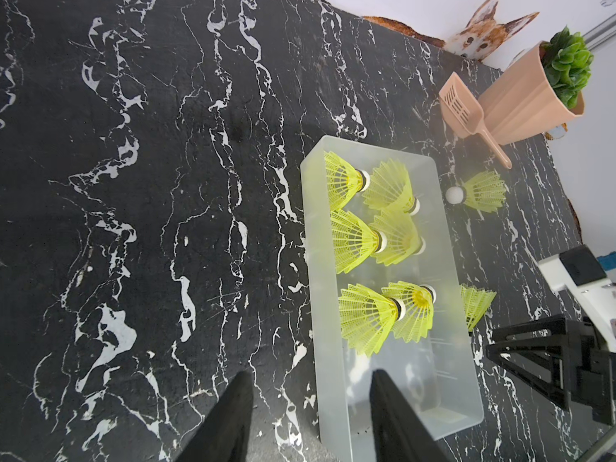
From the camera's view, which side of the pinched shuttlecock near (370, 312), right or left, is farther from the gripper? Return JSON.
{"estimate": "right"}
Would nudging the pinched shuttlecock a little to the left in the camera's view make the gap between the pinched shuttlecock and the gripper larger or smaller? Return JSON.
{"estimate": "smaller"}
